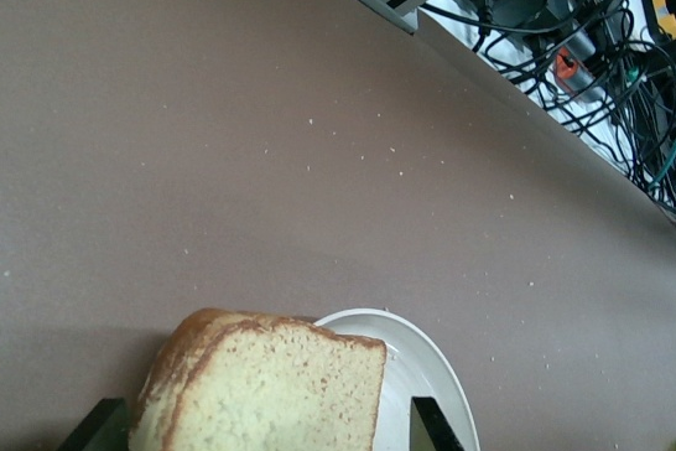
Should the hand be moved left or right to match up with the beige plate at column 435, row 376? right
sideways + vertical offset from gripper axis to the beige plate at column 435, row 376 right by 9.9 cm and down by 4.9 cm
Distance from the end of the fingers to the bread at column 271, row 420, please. around 1.3 cm
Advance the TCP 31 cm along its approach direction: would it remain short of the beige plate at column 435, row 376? nope
